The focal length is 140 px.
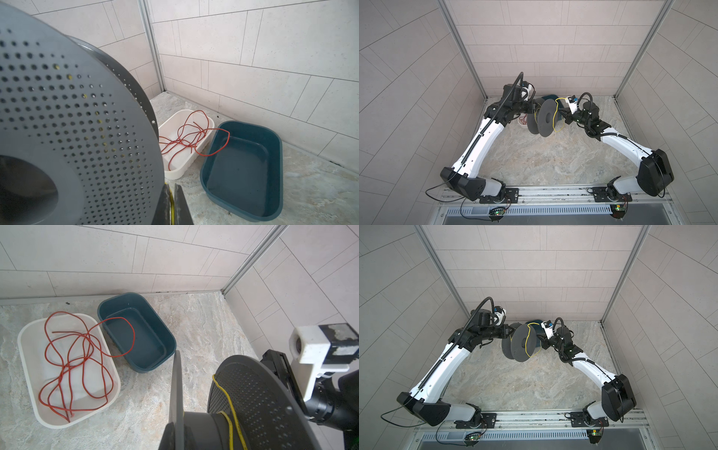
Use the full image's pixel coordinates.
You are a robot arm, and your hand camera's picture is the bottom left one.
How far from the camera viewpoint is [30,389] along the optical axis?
272 millimetres

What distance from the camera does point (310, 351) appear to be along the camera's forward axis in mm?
151

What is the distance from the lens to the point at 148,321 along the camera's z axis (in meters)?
0.52

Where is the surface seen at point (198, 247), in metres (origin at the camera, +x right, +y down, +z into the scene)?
(0.067, -0.307, 0.557)

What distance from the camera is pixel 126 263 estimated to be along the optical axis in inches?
18.89

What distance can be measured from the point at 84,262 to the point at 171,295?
0.34 metres

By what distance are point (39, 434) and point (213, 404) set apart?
38.0 centimetres

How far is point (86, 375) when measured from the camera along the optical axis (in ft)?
1.23

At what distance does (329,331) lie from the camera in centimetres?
15.1

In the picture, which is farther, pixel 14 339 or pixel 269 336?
pixel 269 336

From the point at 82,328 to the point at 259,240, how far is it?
0.77 m

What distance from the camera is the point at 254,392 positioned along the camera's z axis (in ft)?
0.39

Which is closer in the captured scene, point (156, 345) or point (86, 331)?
point (86, 331)

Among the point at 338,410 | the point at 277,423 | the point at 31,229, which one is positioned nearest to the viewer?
the point at 277,423

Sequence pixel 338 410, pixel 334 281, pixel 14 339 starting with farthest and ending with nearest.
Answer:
pixel 334 281
pixel 14 339
pixel 338 410

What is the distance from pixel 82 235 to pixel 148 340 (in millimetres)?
312

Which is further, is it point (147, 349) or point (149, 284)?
point (149, 284)

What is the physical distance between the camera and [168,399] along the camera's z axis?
0.44 meters

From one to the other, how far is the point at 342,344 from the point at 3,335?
62.4 cm

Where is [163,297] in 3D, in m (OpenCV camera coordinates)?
(-0.071, -0.159, 0.630)

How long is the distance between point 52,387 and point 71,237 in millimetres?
345

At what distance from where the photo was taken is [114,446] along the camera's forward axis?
0.33 meters

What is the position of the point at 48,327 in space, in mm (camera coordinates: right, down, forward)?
(-334, -23, 356)
